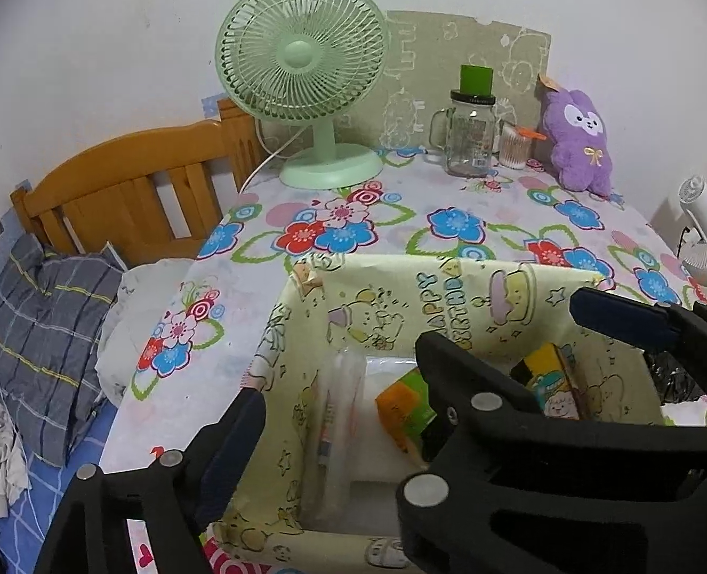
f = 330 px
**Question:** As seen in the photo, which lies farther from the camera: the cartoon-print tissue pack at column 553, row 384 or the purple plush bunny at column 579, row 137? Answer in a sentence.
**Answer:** The purple plush bunny is farther.

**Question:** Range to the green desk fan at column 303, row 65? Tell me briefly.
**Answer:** Somewhere near 315 mm.

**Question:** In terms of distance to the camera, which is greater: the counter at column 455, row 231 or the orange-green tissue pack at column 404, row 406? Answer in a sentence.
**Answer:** The counter is the farther one.

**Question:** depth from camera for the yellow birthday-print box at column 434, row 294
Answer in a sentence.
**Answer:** It's roughly 189 mm from the lens.

